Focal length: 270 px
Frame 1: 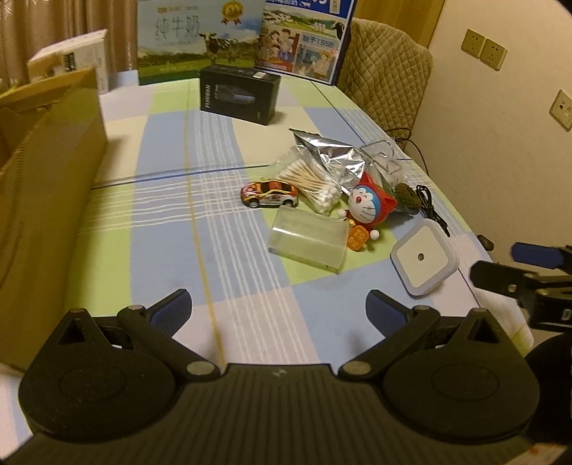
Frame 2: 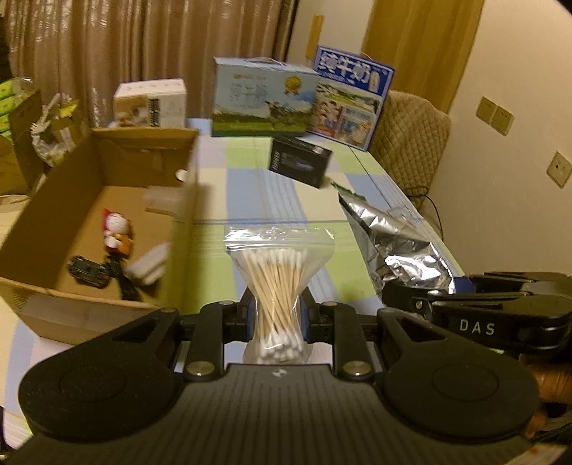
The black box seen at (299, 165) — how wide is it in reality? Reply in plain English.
The width across the black box seen at (299, 165) works out to 8.7 centimeters.
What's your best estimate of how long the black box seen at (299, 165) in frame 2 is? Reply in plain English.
The longest visible dimension of the black box seen at (299, 165) in frame 2 is 12.5 centimeters.
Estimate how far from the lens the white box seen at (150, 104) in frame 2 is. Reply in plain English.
The distance from the camera to the white box seen at (150, 104) in frame 2 comes out to 52.8 centimeters.
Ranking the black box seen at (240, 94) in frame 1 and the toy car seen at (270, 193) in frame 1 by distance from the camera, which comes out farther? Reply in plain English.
Of the pair the black box seen at (240, 94) in frame 1 and the toy car seen at (270, 193) in frame 1, the one farther out is the black box.
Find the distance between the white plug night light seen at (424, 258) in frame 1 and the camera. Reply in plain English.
The z-distance from the camera to the white plug night light seen at (424, 258) in frame 1 is 23.7 centimeters.
